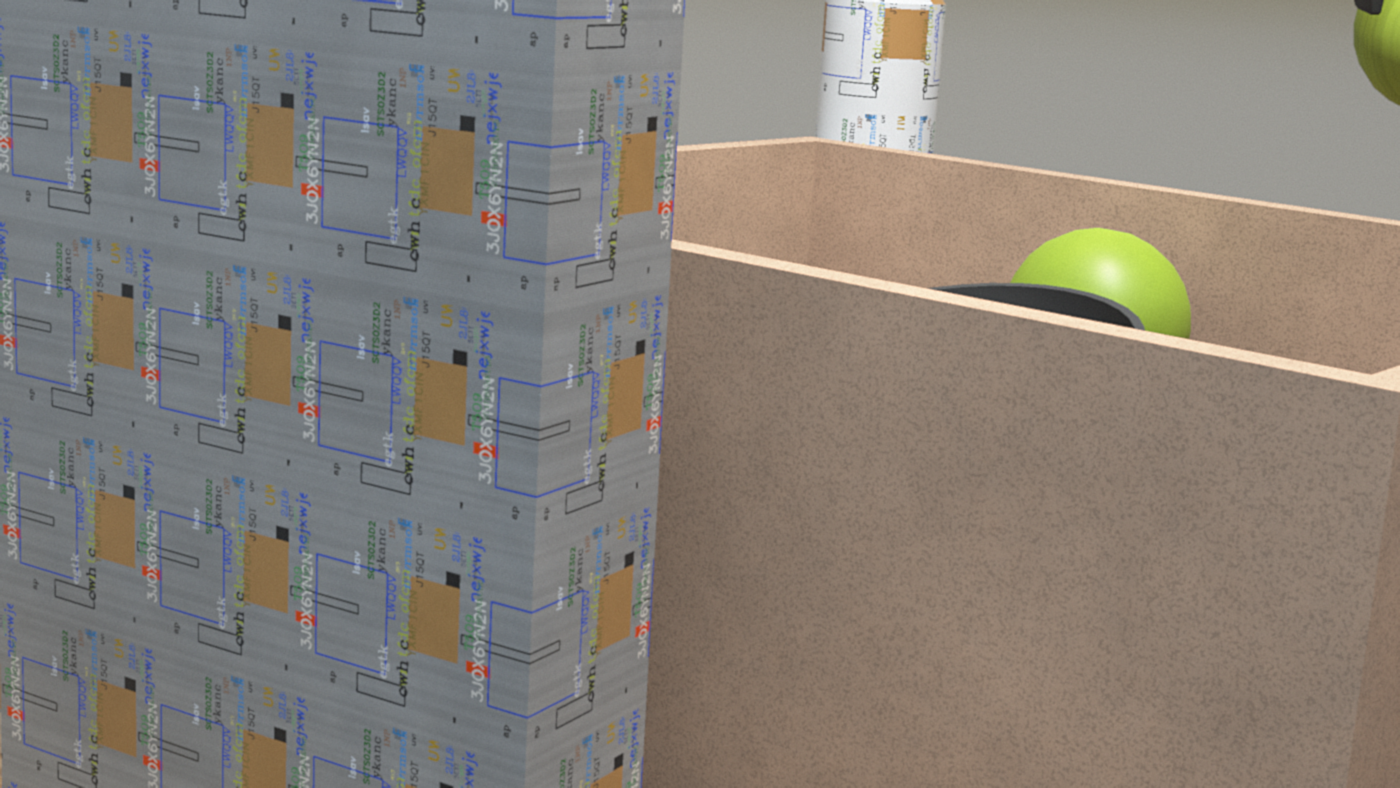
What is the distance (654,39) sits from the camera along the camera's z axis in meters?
0.506

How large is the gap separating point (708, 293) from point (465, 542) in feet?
0.402

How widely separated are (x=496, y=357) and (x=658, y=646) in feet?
0.528

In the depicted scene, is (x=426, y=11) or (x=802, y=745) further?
(x=802, y=745)

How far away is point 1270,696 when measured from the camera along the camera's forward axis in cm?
49.3

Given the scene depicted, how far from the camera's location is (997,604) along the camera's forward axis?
541 millimetres

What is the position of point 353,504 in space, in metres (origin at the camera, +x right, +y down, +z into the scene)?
(-0.091, 0.029, 0.528)

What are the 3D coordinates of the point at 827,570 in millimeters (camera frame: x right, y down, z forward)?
(37, 51, 577)

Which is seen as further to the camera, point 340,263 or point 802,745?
point 802,745

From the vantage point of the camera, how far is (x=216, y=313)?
0.542m

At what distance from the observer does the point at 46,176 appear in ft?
1.863

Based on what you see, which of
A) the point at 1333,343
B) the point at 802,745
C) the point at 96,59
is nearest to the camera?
the point at 96,59

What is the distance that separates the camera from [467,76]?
485 mm

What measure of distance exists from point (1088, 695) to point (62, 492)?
0.297 m

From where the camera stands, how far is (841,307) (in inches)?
22.09

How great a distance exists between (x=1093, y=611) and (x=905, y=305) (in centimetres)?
9.6

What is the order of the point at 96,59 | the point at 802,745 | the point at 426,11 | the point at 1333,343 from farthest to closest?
the point at 1333,343 > the point at 802,745 > the point at 96,59 > the point at 426,11

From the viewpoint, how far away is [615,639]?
21.26 inches

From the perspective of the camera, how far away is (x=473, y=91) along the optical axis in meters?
0.485

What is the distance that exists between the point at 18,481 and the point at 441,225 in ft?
0.599

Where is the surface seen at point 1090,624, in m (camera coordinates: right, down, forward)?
(0.101, 0.060, 0.523)

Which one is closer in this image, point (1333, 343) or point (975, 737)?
point (975, 737)

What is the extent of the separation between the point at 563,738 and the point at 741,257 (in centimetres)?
15.2
